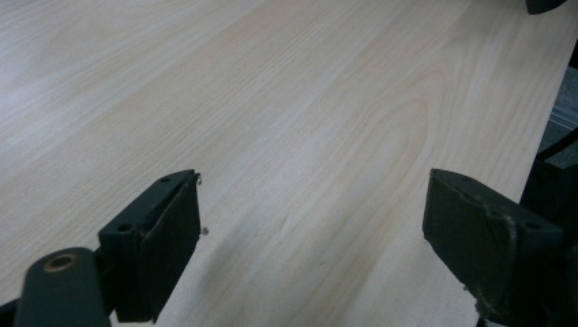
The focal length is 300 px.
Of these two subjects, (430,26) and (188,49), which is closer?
(188,49)

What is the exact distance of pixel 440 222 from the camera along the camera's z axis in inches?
3.28

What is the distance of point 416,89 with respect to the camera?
17.0 centimetres

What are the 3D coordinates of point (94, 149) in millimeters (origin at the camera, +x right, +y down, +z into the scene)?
(-93, -7, 140)

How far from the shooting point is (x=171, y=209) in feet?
0.248

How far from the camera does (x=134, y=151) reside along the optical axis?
5.53 inches

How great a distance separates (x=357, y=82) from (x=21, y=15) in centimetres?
21.7

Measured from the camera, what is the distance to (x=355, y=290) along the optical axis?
112 millimetres

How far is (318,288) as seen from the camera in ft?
0.368

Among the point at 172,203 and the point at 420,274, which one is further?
the point at 420,274

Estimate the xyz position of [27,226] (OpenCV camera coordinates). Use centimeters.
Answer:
(-10.7, 2.6, 12.0)

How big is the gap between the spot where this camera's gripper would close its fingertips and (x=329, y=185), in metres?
0.023

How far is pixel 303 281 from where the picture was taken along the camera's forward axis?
0.113m

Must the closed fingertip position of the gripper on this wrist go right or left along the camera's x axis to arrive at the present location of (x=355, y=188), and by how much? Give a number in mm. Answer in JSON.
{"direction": "right", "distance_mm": 21}

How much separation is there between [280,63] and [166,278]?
0.452 ft

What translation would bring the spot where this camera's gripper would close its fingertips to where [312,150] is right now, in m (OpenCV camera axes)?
(0.002, -0.014, 0.031)

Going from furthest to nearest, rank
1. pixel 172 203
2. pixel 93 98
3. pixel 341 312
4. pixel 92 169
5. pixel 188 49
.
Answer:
pixel 188 49 → pixel 93 98 → pixel 92 169 → pixel 341 312 → pixel 172 203

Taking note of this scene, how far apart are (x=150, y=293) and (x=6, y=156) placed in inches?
5.03

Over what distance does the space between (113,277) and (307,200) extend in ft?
0.272

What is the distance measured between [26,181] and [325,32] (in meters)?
0.180

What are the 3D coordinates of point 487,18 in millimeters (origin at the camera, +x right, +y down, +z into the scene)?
(140, -103, 208)

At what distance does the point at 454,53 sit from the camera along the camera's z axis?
7.35 inches

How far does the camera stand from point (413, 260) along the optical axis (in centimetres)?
11.9

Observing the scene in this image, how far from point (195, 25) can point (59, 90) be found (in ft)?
0.287

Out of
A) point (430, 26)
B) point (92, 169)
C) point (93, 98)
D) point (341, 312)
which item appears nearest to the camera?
point (341, 312)

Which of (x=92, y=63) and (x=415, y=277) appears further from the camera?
(x=92, y=63)

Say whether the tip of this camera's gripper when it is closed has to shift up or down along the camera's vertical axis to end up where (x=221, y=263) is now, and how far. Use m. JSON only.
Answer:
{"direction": "down", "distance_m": 0.032}
